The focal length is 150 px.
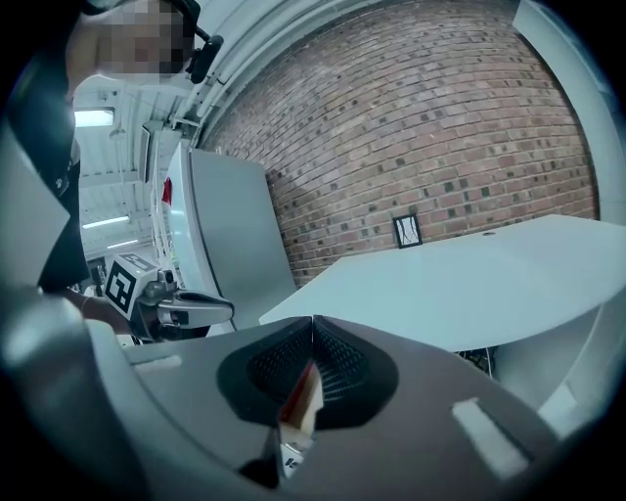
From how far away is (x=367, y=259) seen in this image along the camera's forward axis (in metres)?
0.67

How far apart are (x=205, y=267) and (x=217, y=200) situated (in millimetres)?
333

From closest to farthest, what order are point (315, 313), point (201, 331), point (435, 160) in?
1. point (201, 331)
2. point (315, 313)
3. point (435, 160)

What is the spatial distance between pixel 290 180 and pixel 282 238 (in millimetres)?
411

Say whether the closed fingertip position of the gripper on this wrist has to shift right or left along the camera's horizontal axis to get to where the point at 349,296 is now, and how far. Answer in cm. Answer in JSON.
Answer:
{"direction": "right", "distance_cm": 10.6}

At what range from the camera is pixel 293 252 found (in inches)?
41.09

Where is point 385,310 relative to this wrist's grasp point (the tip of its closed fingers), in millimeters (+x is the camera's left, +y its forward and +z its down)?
(-157, 167, 84)

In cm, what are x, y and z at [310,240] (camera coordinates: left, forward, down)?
(1.9, 94.8, -2.9)

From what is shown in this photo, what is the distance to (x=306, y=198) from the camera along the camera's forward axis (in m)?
0.90

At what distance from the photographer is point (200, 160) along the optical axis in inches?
22.39

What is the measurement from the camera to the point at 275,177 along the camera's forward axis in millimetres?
989

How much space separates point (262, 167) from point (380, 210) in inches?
32.17

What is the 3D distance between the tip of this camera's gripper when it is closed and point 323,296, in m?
0.34

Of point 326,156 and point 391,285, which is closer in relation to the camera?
point 391,285

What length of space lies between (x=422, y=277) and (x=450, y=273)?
0.08m

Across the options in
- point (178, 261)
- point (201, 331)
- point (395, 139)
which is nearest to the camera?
point (201, 331)

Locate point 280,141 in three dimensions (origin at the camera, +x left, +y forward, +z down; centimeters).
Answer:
(23.3, 89.9, -72.3)

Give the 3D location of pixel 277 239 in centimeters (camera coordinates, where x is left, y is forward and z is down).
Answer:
(23.9, 95.7, -3.6)

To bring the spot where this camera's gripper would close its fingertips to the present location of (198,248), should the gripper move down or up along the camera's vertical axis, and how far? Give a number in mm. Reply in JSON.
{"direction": "up", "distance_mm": 39}

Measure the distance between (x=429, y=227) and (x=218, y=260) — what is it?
99.6cm

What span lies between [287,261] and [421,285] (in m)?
0.82

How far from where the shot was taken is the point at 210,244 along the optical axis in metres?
0.59

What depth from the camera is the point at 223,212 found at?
26.11 inches

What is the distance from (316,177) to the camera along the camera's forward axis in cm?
83.4

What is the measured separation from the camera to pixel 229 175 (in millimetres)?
713

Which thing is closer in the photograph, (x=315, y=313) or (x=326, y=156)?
(x=315, y=313)

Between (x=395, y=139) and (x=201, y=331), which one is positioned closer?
(x=201, y=331)
